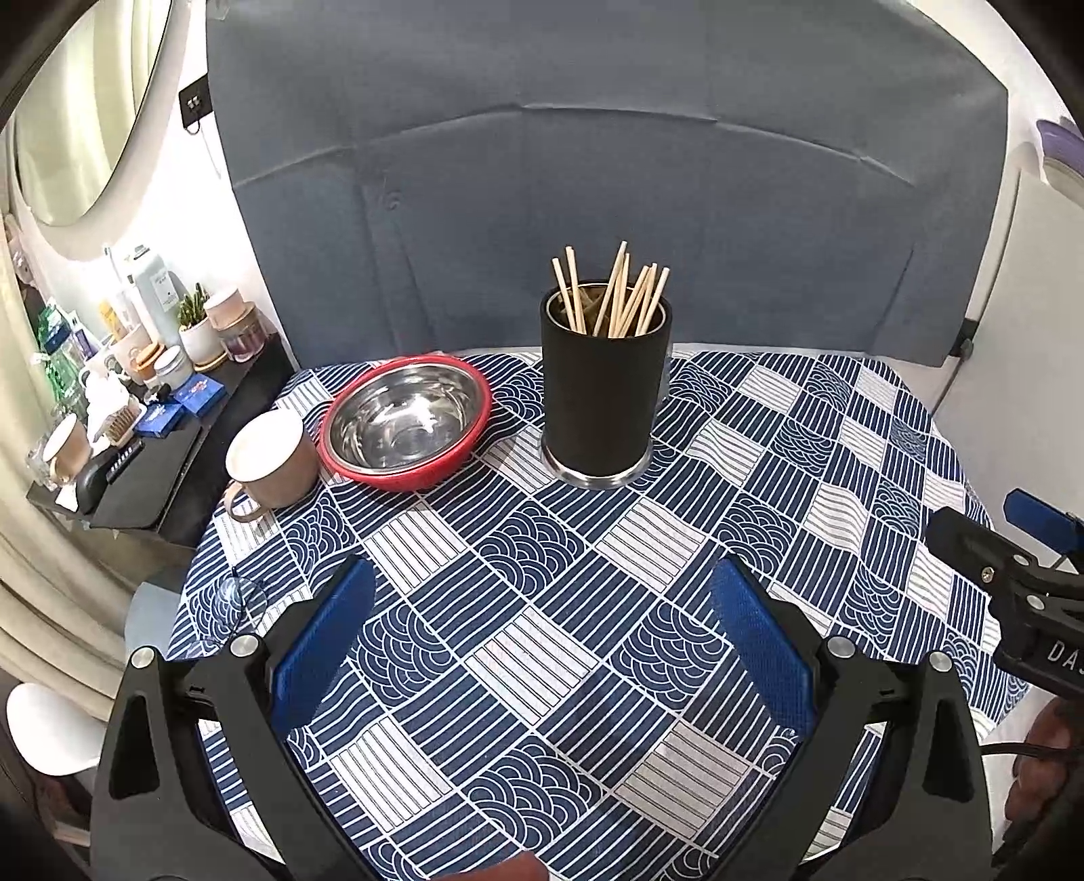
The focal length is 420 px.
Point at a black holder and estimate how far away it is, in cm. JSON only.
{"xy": [600, 380], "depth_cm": 31.6}
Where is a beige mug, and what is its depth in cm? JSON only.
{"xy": [272, 460], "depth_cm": 35.0}
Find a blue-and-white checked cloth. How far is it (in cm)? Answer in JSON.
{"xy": [543, 686], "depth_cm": 27.2}
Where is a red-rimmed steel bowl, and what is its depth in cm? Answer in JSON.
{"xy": [408, 420], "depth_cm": 44.5}
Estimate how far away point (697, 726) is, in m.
0.239
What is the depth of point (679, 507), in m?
0.378
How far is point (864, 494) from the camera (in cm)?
36.7
